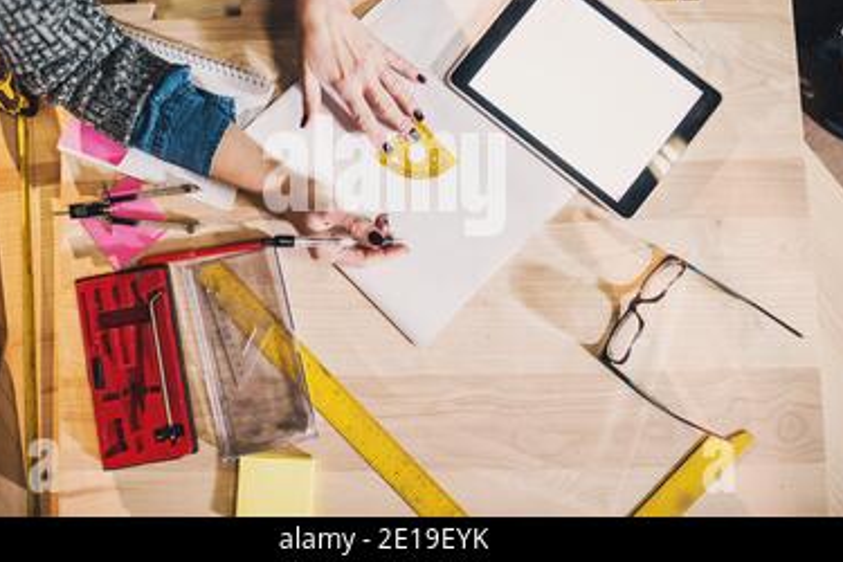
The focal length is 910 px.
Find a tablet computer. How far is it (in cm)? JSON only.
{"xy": [585, 91], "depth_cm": 89.0}
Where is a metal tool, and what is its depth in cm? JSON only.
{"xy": [165, 392], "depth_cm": 84.8}
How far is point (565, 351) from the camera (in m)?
0.851
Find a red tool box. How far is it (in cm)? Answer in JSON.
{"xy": [136, 367], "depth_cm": 85.2}
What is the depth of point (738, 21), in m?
0.907
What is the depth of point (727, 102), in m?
0.892
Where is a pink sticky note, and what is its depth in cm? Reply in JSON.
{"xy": [124, 234], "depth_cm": 87.7}
